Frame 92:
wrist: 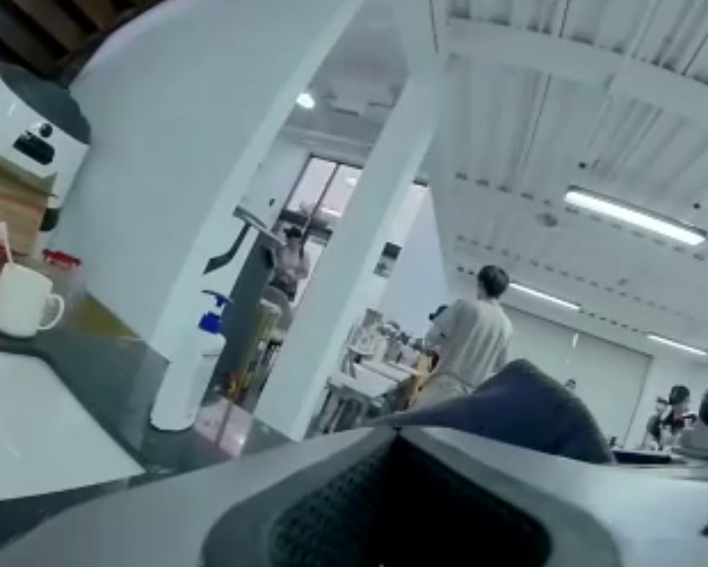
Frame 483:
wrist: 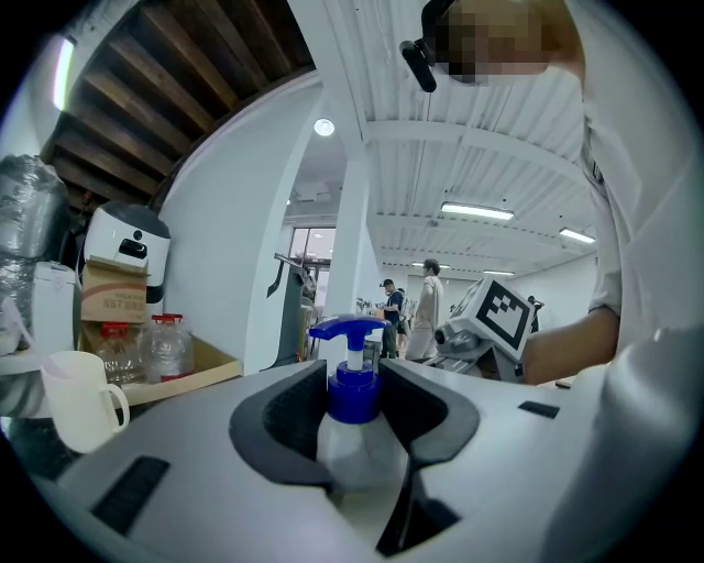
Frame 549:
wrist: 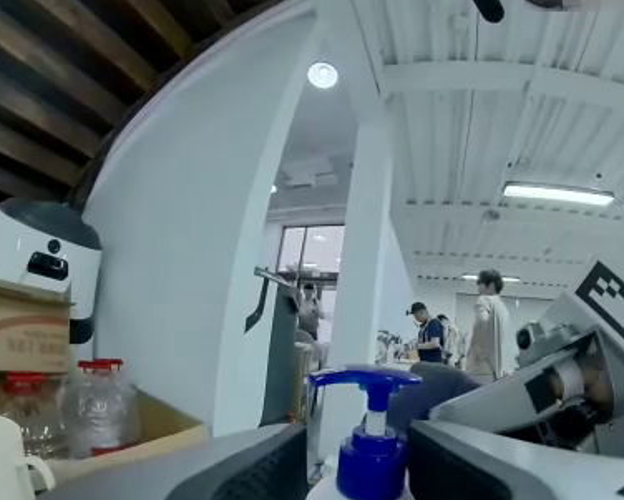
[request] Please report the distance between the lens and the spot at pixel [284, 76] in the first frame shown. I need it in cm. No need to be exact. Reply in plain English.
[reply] Approximately 113 cm.
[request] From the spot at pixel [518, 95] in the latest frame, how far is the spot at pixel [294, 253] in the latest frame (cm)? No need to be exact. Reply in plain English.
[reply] I get 445 cm.
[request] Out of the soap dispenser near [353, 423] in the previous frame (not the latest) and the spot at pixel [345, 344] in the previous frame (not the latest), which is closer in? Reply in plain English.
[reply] The soap dispenser near [353, 423] in the previous frame (not the latest) is in front.
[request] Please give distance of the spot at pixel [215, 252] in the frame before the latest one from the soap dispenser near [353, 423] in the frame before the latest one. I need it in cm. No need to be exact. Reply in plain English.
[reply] Just about 96 cm.
